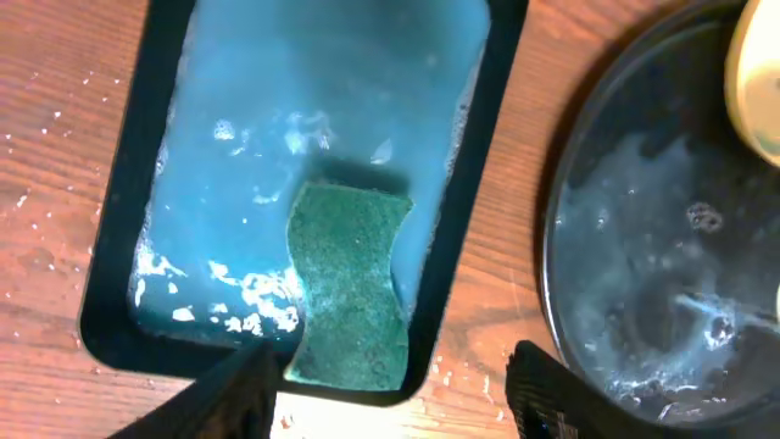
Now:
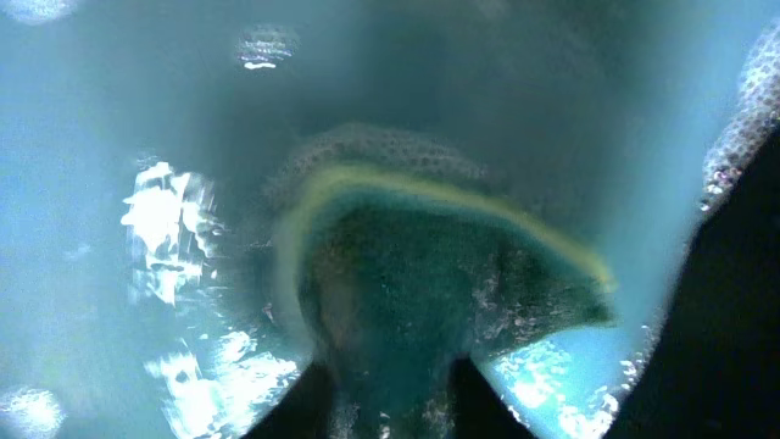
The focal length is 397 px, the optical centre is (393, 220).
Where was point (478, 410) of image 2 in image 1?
on the gripper
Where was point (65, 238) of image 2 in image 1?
[216, 210]
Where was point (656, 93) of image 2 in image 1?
[419, 143]
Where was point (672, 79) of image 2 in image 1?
[423, 138]
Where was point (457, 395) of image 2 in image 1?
on the gripper
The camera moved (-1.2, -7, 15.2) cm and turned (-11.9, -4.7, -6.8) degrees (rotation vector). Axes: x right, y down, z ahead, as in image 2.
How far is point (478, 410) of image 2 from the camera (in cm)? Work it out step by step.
In image 1: it moves with the camera, so can't triangulate
Depth by eye ≈ 6.4 cm
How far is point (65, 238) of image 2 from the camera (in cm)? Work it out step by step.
In image 1: (216, 210)
Lens distortion: small
Without the rotation = (216, 210) rotated by (11.9, 4.7, 6.8) degrees = (256, 108)
Shift in x = 256 - 65 = 191 px
Pixels from centre = 256 - 393 = -137 px
Depth = (focal length × move right - pixels from centre × move ahead) / shift = (397 × (-1.2) - (-137) × 15.2) / 191 = (-476.4 - (-2082.4)) / 191 = 1606 / 191 = 8.4 cm
